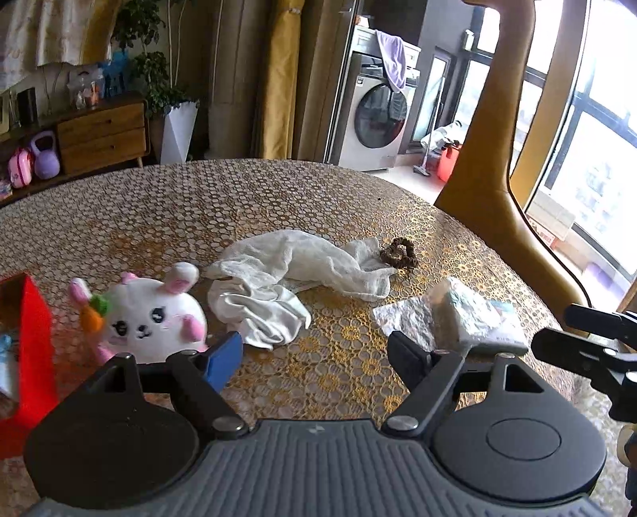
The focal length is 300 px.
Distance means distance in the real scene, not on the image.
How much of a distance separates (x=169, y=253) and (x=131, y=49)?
1644 millimetres

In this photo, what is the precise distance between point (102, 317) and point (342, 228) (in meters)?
0.372

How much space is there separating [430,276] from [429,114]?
2362 millimetres

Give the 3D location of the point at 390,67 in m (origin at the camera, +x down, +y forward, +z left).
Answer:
(-1.215, 1.495, -0.463)

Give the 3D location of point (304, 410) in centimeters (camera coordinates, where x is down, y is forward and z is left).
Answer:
(12.9, 24.3, 0.9)

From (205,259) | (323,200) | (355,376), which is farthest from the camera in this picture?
(323,200)

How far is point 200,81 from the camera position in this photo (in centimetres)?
141.9

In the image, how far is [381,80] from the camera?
1561 millimetres

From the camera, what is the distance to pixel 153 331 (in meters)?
0.199

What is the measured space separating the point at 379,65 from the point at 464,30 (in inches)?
48.73

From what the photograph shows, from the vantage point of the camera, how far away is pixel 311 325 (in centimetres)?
31.9

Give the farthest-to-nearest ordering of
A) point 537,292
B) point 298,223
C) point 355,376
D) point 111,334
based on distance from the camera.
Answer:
1. point 537,292
2. point 298,223
3. point 355,376
4. point 111,334

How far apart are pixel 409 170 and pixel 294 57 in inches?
54.90

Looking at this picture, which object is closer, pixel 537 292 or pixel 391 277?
pixel 391 277

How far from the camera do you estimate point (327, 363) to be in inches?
11.21

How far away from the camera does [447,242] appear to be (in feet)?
1.636

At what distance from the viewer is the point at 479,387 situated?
3.13 inches

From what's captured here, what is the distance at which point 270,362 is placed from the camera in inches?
10.82

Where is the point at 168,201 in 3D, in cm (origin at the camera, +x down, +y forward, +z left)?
(-11.1, 46.3, 25.3)

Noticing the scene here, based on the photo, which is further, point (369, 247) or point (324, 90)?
point (324, 90)

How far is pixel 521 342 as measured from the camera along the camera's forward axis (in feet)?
1.012

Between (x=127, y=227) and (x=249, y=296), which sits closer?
(x=249, y=296)

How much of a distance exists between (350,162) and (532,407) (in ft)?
6.415
